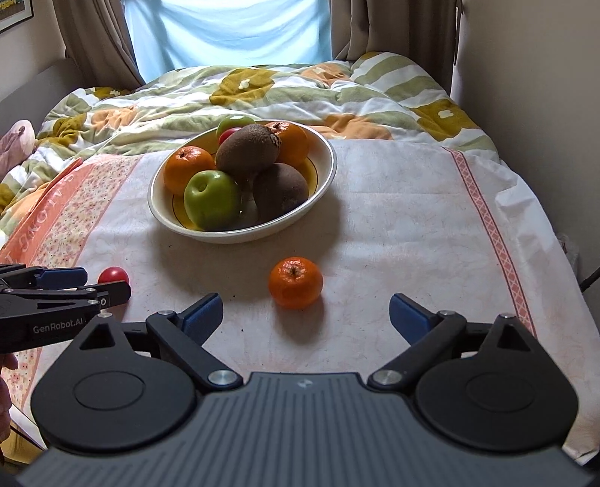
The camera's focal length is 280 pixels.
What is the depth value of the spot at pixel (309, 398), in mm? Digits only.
51
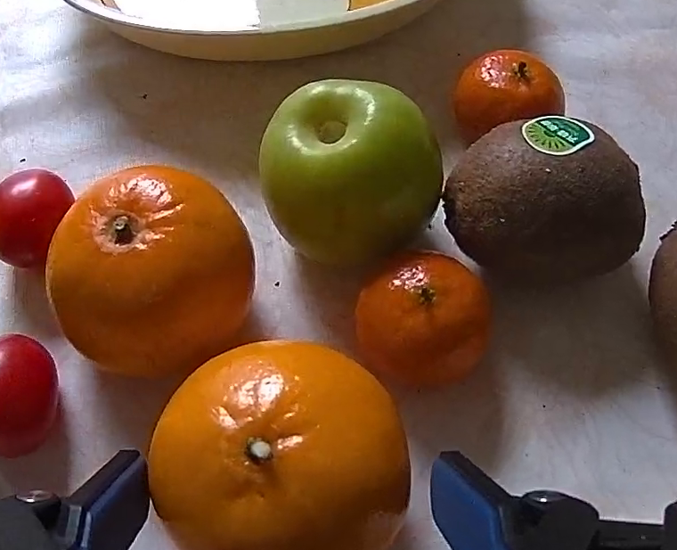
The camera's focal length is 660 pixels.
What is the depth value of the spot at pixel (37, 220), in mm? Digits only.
190
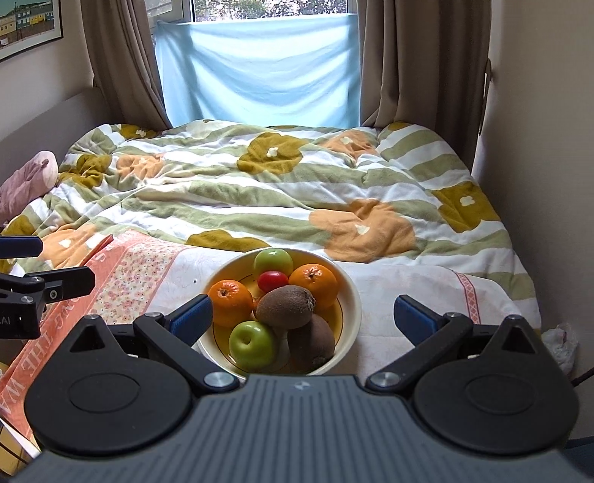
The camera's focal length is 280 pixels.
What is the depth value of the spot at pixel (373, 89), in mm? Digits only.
1101
